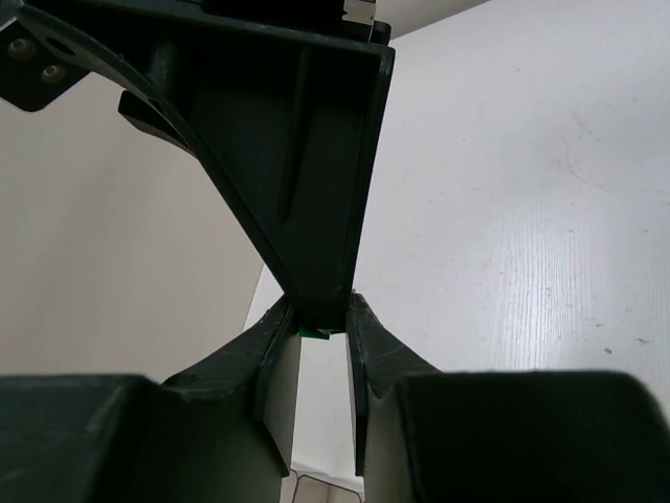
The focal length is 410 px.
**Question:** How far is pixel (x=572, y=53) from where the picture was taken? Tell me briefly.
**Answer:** Roughly 52.9 centimeters from the viewpoint.

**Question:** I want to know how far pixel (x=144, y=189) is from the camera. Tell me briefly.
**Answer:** About 52.2 centimeters from the camera.

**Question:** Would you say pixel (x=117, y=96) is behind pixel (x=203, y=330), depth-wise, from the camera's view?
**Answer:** no

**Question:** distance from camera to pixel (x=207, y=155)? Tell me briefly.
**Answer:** Maybe 11.4 centimeters.

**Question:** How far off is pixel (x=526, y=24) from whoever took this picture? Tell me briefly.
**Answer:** That's 59.9 centimeters.

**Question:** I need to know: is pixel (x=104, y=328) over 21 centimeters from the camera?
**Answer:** yes

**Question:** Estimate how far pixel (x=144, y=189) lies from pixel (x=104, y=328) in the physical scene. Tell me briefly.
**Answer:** They're about 17.9 centimeters apart.

